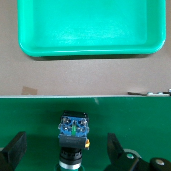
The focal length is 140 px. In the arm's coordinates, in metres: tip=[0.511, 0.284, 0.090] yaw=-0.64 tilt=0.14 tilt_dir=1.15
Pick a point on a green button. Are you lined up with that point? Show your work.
Green button: pixel (73, 132)
Going straight down, the gripper lands at: (68, 136)
Gap right in the image ≈ 0.007 m
Gap up in the image ≈ 0.010 m
Image right, in the arm's axes = (cos(yaw), sin(yaw)) = (cos(-0.64), sin(-0.64)) = (0.802, -0.597)
Image up, in the arm's axes = (-sin(yaw), cos(yaw)) = (0.597, 0.802)
Move = gap right × image right + gap up × image up = 0.007 × (0.802, -0.597) + 0.010 × (0.597, 0.802) = (0.012, 0.004) m
Goal = tip + move = (0.511, 0.284) + (0.012, 0.004) = (0.523, 0.288) m
Distance to move = √(0.012² + 0.004²) = 0.013 m
Lined up (within 0.02 m)? 0.013 < 0.02, so yes
